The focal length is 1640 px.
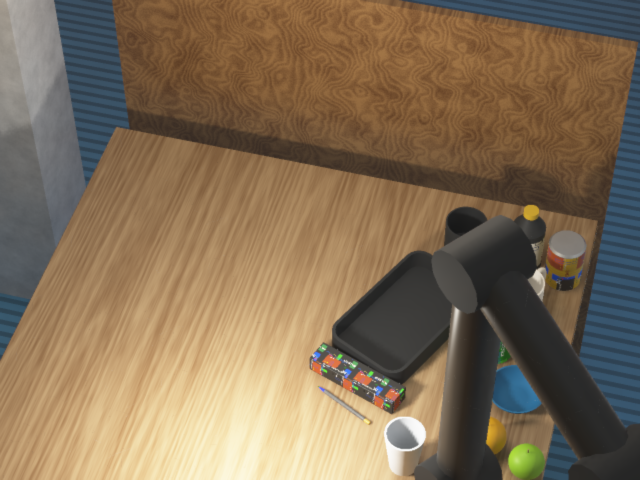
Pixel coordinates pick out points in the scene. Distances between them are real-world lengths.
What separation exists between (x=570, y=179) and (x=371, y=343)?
60.8 centimetres

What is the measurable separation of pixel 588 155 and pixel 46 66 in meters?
1.299

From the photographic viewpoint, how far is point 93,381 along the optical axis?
317.2cm

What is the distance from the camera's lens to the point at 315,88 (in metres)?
3.494

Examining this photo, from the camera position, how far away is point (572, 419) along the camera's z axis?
7.532 feet

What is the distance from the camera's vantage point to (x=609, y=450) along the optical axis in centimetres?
227.7

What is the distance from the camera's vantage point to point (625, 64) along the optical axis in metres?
3.213

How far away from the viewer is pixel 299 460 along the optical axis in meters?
3.050

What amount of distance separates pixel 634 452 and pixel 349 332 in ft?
3.435

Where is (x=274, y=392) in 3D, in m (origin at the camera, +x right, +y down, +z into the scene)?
(-0.087, 0.293, 3.152)

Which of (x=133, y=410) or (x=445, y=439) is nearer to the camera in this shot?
(x=445, y=439)

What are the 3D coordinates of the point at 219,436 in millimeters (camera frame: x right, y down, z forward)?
(-189, 370, 3087)

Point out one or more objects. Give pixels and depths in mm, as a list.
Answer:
- cup [404,444]: 3039 mm
- box [357,378]: 3127 mm

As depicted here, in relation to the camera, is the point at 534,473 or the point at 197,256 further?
the point at 197,256

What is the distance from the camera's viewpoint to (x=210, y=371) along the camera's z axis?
3.185 m

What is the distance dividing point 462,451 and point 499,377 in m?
0.470

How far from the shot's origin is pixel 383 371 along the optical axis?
123.17 inches

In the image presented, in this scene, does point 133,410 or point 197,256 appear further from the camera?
point 197,256
